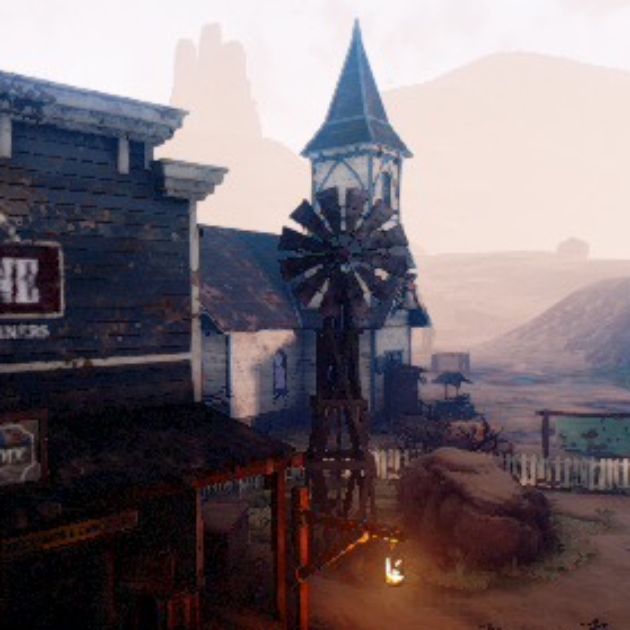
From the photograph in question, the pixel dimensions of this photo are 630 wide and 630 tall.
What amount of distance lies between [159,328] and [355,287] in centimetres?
572

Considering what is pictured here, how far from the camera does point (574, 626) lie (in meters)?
13.4

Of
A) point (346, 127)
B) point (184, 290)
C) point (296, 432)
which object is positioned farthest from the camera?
point (346, 127)

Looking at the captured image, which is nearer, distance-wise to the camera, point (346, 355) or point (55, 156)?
point (55, 156)

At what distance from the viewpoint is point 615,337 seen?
2724 inches

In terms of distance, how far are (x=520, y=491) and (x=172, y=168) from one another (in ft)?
37.3

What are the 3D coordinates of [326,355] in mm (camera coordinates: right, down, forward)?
(185, 936, 16215)

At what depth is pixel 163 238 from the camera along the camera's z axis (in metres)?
11.6

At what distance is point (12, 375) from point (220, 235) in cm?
2911

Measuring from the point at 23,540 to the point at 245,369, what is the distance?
25083mm

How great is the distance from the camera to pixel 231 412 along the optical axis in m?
31.9

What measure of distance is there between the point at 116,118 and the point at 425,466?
12811 mm

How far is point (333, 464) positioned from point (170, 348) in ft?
18.9

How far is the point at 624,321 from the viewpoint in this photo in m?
70.9

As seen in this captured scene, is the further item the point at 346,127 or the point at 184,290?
the point at 346,127

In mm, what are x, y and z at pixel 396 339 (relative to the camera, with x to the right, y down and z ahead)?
(3853, 1328, 36749)

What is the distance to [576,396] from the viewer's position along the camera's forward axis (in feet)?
161

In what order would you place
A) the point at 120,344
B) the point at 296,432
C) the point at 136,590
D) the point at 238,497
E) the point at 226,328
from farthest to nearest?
the point at 296,432 > the point at 226,328 > the point at 238,497 > the point at 120,344 > the point at 136,590

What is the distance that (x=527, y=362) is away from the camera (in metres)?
69.6

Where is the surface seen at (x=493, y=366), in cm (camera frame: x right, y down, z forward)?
(1587, 495, 6854)

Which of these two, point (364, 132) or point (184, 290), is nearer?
point (184, 290)

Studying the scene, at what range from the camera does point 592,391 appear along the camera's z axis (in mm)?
51911

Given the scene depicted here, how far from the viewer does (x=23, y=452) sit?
25.1 ft
